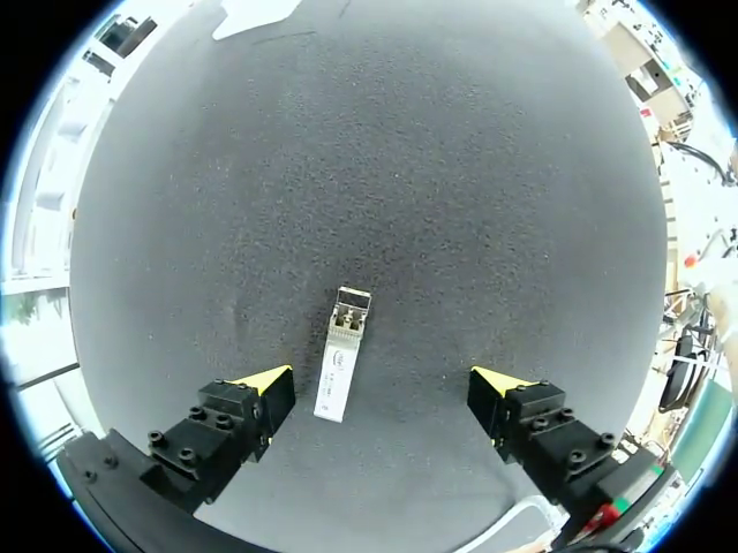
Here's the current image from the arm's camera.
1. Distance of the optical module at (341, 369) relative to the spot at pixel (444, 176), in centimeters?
9.4 centimeters
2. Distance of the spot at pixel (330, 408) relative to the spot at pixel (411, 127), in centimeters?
13.6 centimeters
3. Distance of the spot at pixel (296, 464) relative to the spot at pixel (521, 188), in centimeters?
19.0 centimeters
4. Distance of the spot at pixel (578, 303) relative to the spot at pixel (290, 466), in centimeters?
18.6 centimeters
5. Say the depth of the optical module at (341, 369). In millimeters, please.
96 millimeters
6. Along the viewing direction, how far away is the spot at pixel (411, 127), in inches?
3.8 inches
